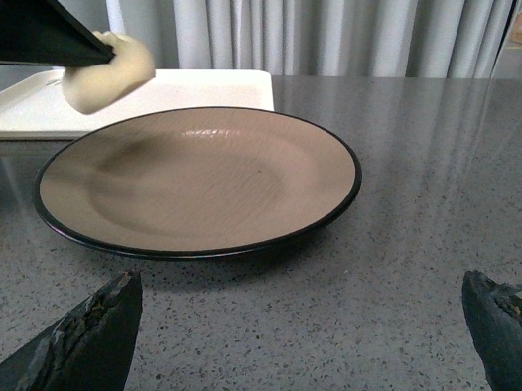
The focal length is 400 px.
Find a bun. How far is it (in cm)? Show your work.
Pixel: (107, 71)
Edge pixels: (63, 95), (142, 42)
Size in the image = sqrt((142 - 63)**2 + (95 - 42)**2) = 95 px
Real size ~ 6.3 cm
Depth = focal length * real size / size in the image = 400 * 6.3 / 95 = 26.5 cm
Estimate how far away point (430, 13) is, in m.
0.652
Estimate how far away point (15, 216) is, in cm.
30.9
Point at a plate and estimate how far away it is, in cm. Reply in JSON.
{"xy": [202, 179], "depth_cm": 32.1}
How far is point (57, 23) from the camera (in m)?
0.224
